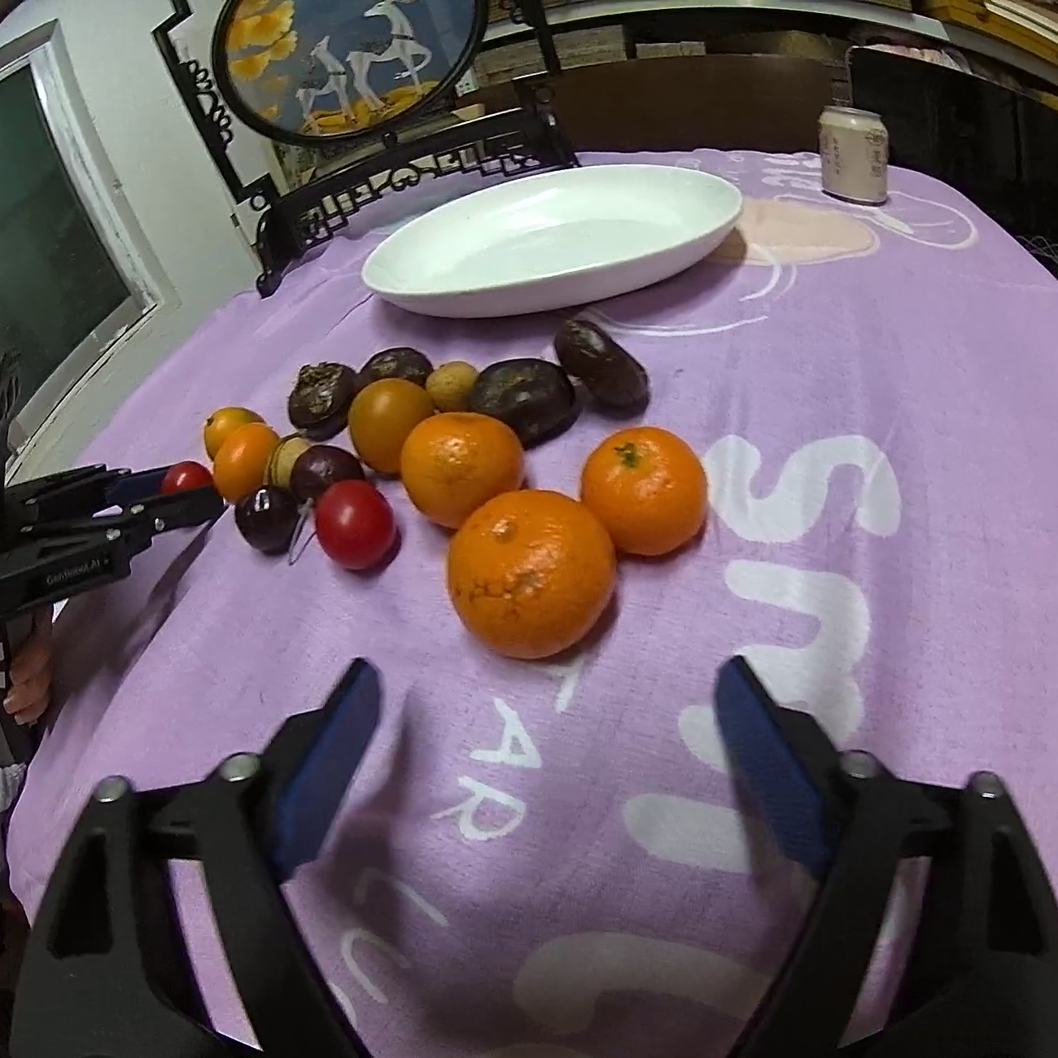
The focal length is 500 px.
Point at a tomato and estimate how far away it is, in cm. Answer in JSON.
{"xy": [356, 531], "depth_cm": 15.5}
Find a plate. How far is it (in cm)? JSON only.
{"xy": [573, 237], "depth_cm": 31.0}
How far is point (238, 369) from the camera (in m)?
0.328
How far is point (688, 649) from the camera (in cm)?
12.8
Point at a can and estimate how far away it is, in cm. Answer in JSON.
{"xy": [849, 163], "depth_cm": 28.3}
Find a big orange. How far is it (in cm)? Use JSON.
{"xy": [460, 456], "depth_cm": 14.7}
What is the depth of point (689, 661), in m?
0.126
